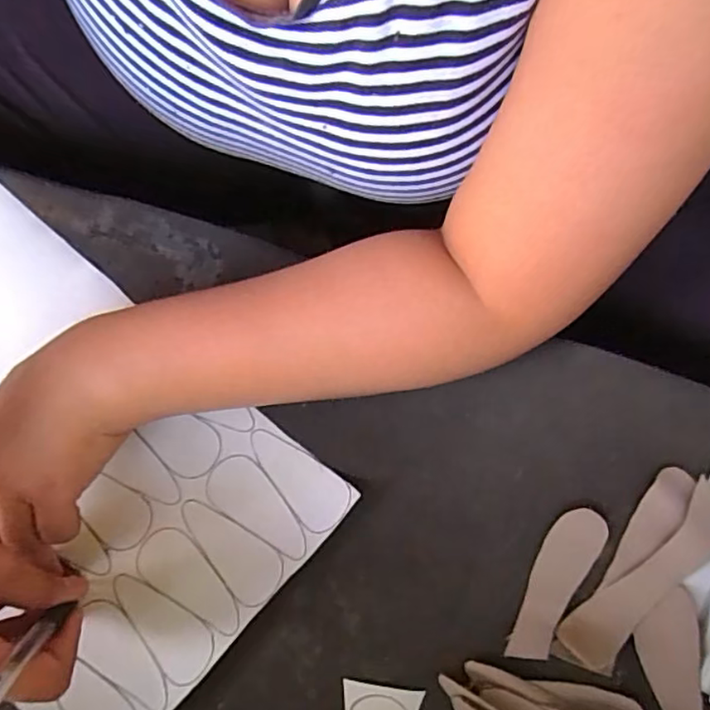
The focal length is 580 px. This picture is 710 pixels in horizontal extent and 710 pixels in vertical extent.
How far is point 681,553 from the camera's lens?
11.80 inches

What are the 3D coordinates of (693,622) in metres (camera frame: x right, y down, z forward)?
(0.174, 0.138, 0.283)

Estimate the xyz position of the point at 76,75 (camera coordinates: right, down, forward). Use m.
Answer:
(-0.200, -0.201, 0.449)

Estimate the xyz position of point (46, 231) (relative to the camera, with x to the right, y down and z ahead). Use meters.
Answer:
(-0.188, -0.075, 0.377)

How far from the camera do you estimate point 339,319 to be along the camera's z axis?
0.28 meters

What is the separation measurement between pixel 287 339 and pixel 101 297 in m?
0.15

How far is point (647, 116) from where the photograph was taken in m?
0.19

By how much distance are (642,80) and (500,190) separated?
69 mm

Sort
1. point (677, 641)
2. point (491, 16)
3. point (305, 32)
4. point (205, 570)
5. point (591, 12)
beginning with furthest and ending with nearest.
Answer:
point (205, 570) → point (677, 641) → point (305, 32) → point (491, 16) → point (591, 12)

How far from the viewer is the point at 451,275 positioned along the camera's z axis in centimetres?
27.3

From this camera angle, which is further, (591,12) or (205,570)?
(205,570)

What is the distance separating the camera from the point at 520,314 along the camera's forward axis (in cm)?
26.8

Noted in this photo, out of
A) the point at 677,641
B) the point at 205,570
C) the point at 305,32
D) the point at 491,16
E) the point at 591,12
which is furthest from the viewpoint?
the point at 205,570

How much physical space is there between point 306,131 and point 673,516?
27.5cm

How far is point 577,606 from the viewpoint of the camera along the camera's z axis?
298 millimetres

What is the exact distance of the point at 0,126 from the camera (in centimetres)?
43.8

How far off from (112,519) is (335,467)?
130mm

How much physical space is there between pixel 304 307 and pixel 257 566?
14.9cm

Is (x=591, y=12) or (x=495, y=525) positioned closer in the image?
(x=591, y=12)

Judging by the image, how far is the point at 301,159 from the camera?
306 mm

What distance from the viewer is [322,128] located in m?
0.28

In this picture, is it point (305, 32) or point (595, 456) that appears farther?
point (595, 456)

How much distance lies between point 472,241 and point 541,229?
0.03 m
